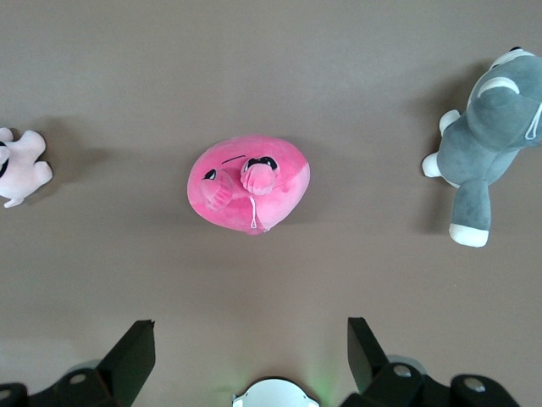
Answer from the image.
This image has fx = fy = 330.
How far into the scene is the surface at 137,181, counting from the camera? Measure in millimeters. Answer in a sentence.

The surface at 137,181 sits 598 millimeters from the camera.

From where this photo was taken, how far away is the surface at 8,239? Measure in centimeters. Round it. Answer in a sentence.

The distance between the lens and the surface at 8,239 is 65 centimeters.

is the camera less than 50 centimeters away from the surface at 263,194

Yes.

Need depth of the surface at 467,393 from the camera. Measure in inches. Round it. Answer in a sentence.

Measured from the camera, the surface at 467,393 is 4 inches away.

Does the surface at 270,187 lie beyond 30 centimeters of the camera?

Yes.

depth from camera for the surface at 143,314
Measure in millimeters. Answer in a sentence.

The surface at 143,314 sits 678 millimeters from the camera.

